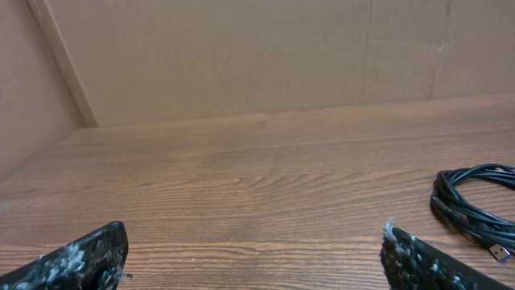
<question>Sideways and up-down adjustment to point the claw at the small metallic plug @ (500, 252)? Use a full sentence.</question>
<answer>The in-plane displacement between the gripper axis and the small metallic plug @ (500, 252) amounts to 23.0 cm to the right and 12.7 cm down.</answer>
<question>How far ahead, along the approach direction, is the small metallic plug @ (500, 252) from the gripper fingers? Use a full sentence.</question>
<answer>The small metallic plug @ (500, 252) lies ahead of the gripper tips, along the gripper axis, by 10.6 cm.</answer>
